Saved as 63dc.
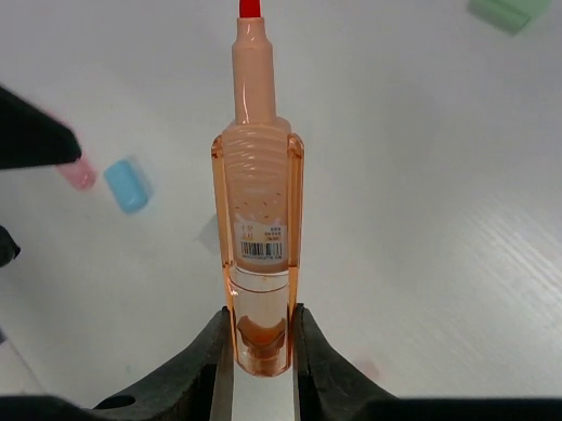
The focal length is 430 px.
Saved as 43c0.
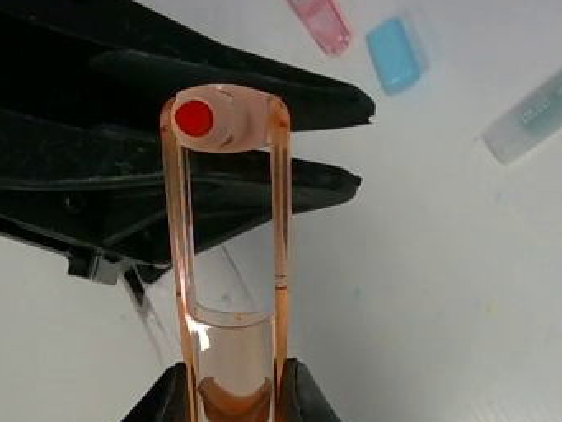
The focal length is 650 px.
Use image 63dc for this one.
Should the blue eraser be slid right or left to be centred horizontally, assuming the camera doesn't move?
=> right
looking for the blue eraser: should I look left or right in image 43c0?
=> right
